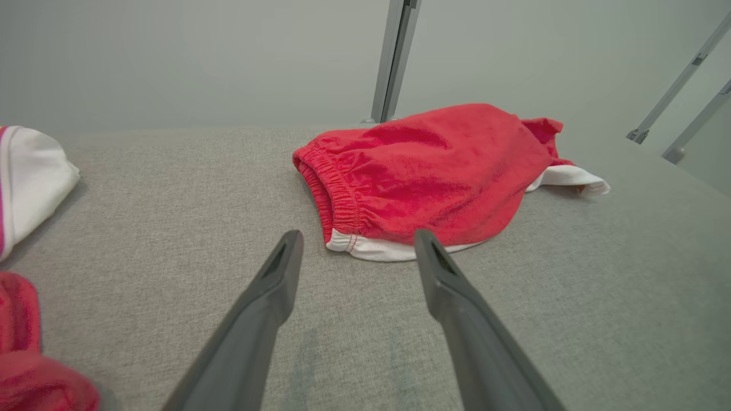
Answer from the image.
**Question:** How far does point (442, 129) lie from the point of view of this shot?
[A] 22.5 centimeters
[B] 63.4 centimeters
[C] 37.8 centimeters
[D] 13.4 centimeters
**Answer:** A

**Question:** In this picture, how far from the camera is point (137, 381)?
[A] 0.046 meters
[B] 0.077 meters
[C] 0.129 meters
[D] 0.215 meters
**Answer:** C

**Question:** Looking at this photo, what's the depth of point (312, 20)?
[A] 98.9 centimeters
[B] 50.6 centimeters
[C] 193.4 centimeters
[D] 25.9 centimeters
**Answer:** B

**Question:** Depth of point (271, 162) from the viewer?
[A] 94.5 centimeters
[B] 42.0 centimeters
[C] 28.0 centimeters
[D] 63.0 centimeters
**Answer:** C

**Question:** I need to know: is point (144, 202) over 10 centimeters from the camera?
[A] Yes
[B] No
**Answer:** A

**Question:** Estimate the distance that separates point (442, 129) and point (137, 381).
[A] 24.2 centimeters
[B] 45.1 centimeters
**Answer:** A

